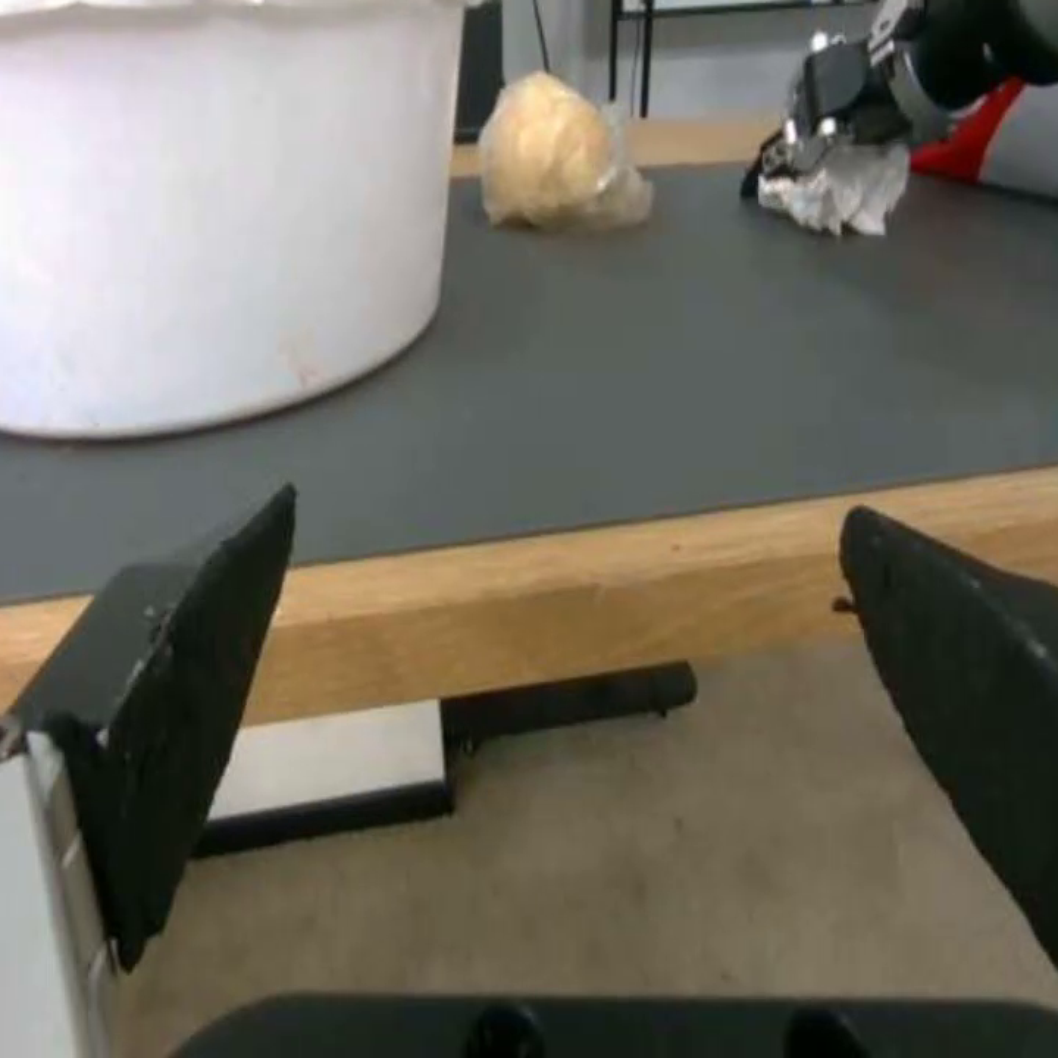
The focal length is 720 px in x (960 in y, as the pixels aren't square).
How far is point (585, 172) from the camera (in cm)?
39.0
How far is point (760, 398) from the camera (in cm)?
23.5
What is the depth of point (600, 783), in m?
1.179
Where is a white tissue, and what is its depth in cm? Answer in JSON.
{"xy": [857, 185], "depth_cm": 37.7}
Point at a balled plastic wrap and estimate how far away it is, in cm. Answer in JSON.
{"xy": [557, 171], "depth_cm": 38.8}
